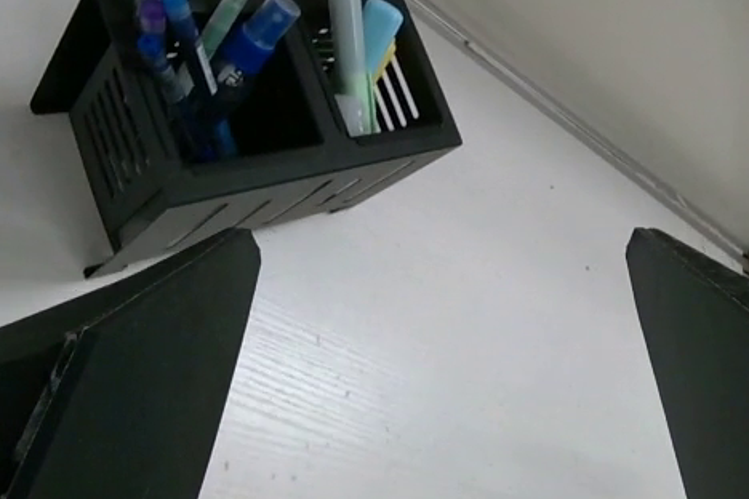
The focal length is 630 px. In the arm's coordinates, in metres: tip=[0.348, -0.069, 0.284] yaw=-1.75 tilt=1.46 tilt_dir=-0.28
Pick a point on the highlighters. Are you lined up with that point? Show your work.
Highlighters: at (344, 19)
Going straight down, the gripper lands at: (101, 403)
Offset right in the picture ≈ 0.034 m
Offset up in the picture ≈ 0.186 m
Picture right, in the arm's axes = (cos(yaw), sin(yaw)) = (cos(-1.75), sin(-1.75)) = (-0.178, -0.984)
Picture up, in the arm's axes = (-sin(yaw), cos(yaw)) = (0.984, -0.178)
Move = offset right * picture right + offset up * picture up = 0.034 * (-0.178, -0.984) + 0.186 * (0.984, -0.178) = (0.177, -0.067) m
Goal = tip + move = (0.348, -0.069) + (0.177, -0.067) = (0.525, -0.136) m
Length of the move = sqrt(0.177^2 + (-0.067)^2) = 0.189 m
Lined up (within 0.02 m)? 0.189 >= 0.02, so no
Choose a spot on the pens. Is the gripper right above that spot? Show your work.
Pens: at (199, 51)
Going straight down, the gripper lands at: (101, 403)
Offset right in the picture ≈ -0.031 m, ignoring height (the point only appears right of the landing spot because of the viewpoint)
Offset up in the picture ≈ 0.133 m
Picture right, in the arm's axes = (cos(yaw), sin(yaw)) = (cos(-1.75), sin(-1.75)) = (-0.178, -0.984)
Picture up, in the arm's axes = (-sin(yaw), cos(yaw)) = (0.984, -0.178)
Move = offset right * picture right + offset up * picture up = -0.031 * (-0.178, -0.984) + 0.133 * (0.984, -0.178) = (0.136, 0.007) m
Goal = tip + move = (0.348, -0.069) + (0.136, 0.007) = (0.484, -0.062) m
Length of the move = sqrt(0.136^2 + 0.007^2) = 0.136 m
Lined up (within 0.02 m)? 0.136 >= 0.02, so no
